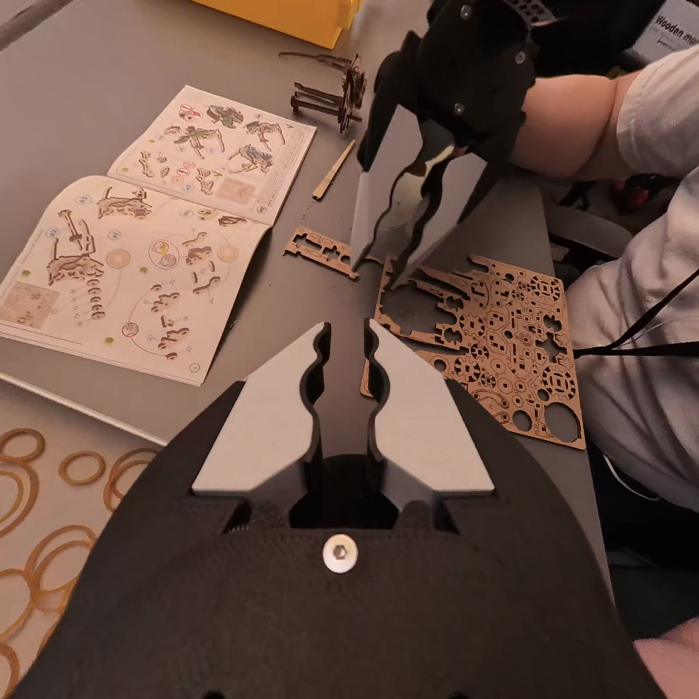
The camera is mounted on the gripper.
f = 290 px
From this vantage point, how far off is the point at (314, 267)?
24.8 cm

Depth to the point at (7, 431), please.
16.2 cm

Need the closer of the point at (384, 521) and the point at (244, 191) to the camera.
The point at (384, 521)

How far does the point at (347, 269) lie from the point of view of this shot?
25.1 cm

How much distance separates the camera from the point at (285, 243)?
25.3 cm

